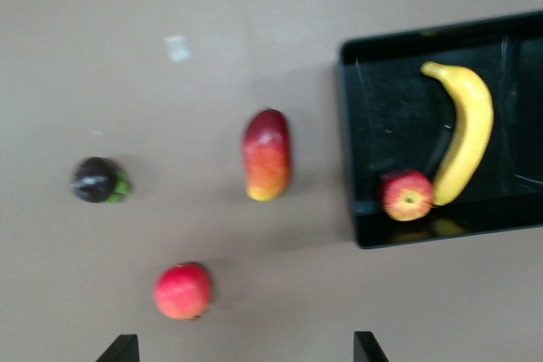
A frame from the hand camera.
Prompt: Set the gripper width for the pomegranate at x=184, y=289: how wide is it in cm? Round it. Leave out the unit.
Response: 8

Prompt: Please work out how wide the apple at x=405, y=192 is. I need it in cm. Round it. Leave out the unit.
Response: 7

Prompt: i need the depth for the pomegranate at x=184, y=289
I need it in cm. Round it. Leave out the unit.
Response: 50

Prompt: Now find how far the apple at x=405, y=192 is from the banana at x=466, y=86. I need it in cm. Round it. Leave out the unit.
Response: 15

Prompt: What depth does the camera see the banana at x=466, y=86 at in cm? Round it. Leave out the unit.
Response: 46

